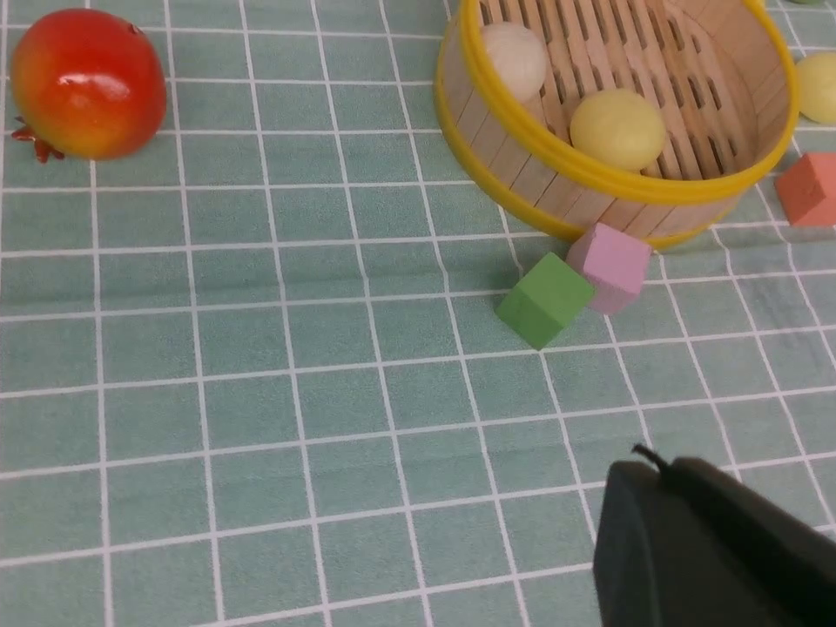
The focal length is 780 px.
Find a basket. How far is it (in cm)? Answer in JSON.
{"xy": [690, 50], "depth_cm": 53.8}
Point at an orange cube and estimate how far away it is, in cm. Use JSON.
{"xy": [821, 185], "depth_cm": 51.6}
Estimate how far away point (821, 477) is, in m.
0.46
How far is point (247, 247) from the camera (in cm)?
45.0
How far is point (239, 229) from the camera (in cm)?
45.4
